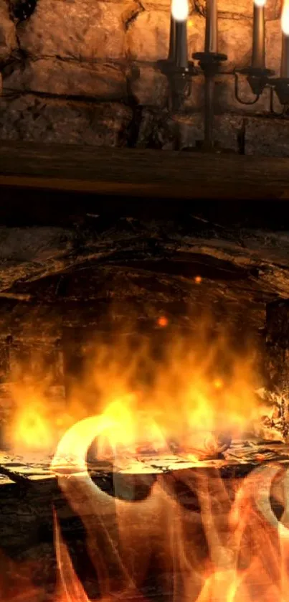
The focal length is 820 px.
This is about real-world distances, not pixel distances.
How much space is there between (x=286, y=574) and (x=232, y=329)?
140cm

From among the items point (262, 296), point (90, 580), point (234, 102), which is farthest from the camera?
point (262, 296)

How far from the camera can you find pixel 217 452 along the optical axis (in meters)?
3.43

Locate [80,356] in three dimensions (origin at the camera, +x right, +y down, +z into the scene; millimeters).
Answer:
(-271, 234, 3475)

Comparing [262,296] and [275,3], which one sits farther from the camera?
[262,296]

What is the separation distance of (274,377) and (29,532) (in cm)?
132

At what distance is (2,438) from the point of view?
3426 millimetres

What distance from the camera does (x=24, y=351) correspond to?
134 inches

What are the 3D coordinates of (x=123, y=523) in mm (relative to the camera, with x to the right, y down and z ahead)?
(-68, 725, 2674)

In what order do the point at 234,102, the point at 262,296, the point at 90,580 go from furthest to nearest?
the point at 262,296 → the point at 234,102 → the point at 90,580

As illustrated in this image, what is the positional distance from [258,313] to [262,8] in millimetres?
1375

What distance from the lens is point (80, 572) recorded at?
2258 mm

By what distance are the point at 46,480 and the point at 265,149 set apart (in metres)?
1.44

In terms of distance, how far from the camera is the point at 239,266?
8.86 ft

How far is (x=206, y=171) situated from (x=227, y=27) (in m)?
0.62

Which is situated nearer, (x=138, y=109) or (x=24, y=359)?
(x=138, y=109)

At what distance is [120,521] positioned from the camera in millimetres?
2689

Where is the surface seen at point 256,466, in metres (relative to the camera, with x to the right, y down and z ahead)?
(0.44, 0.65, 3.25)

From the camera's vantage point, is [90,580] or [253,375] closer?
[90,580]

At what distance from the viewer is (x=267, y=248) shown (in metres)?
2.58

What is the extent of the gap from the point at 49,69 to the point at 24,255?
21.7 inches

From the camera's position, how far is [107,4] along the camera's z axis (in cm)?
247

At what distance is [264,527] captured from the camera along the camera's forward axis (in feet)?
8.71
